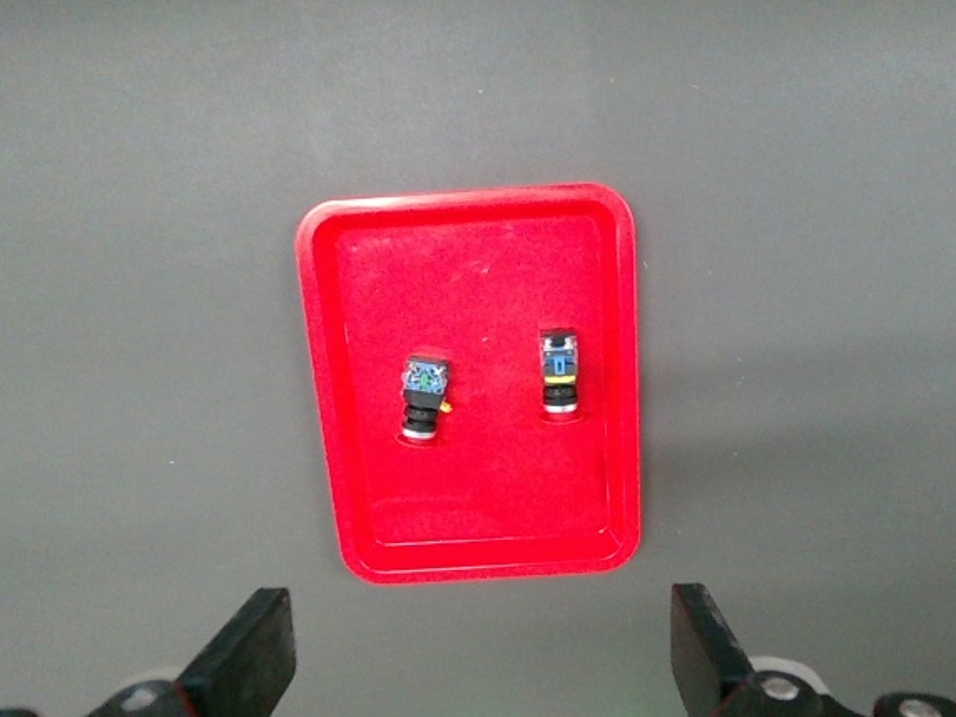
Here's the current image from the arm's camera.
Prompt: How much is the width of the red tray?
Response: 265 millimeters

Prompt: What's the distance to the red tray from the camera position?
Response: 534 millimeters

